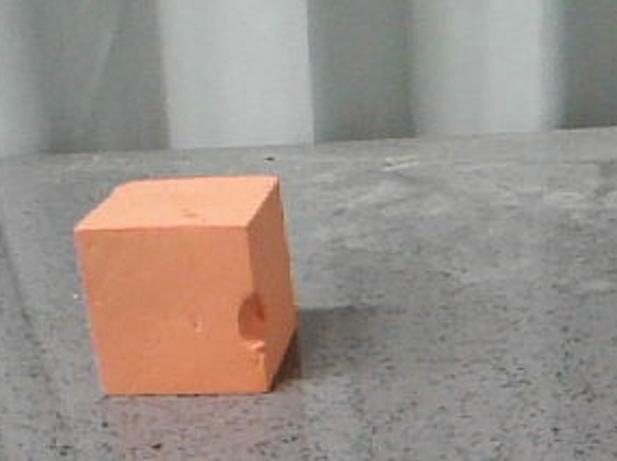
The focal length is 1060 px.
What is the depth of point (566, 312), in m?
0.427
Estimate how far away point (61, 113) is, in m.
0.719
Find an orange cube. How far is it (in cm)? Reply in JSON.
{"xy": [187, 284], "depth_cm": 36.0}
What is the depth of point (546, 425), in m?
0.343
